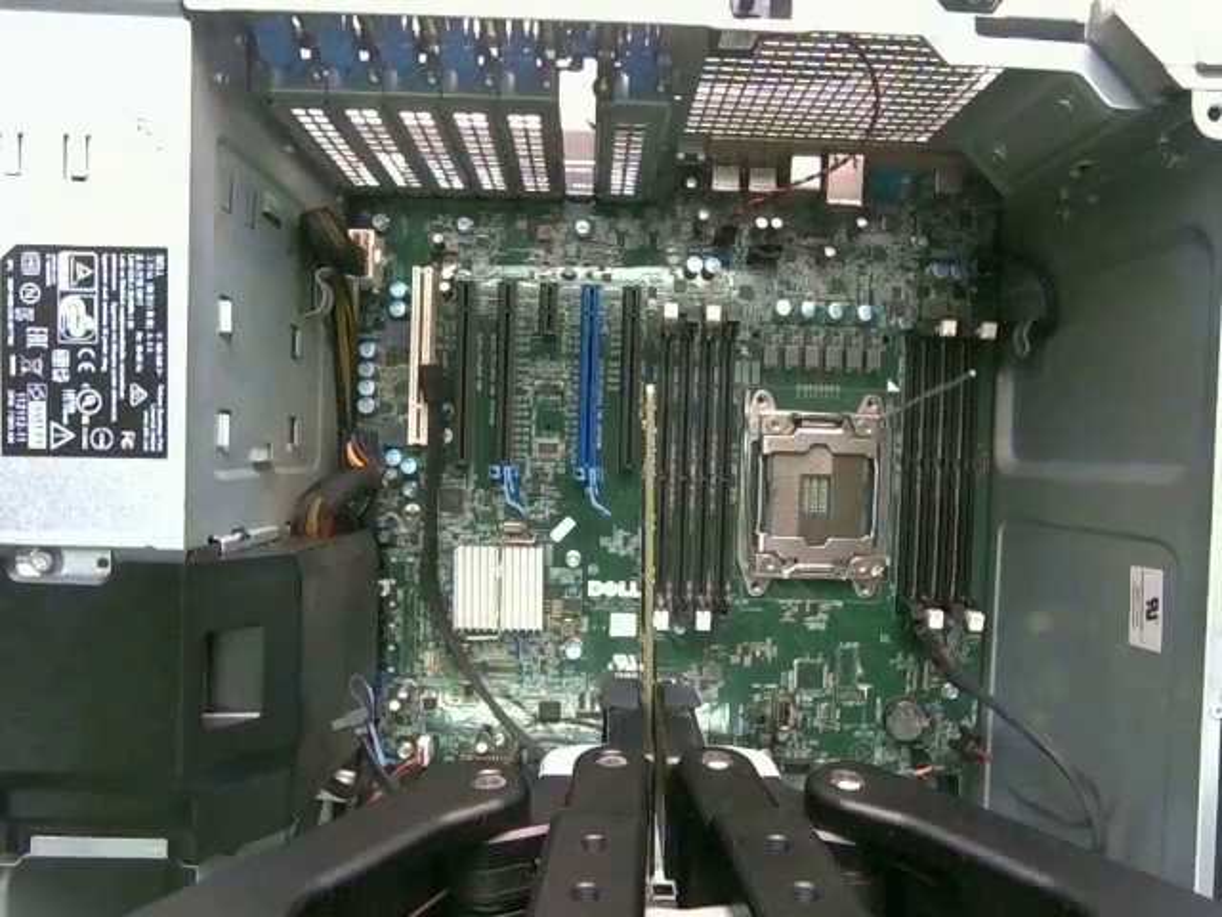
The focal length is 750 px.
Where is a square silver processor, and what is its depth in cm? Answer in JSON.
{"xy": [816, 469], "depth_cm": 38.0}
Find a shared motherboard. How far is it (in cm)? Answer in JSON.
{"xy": [799, 342], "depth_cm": 38.0}
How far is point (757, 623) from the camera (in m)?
0.384
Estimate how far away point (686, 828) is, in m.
0.103
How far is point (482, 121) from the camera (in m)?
0.289
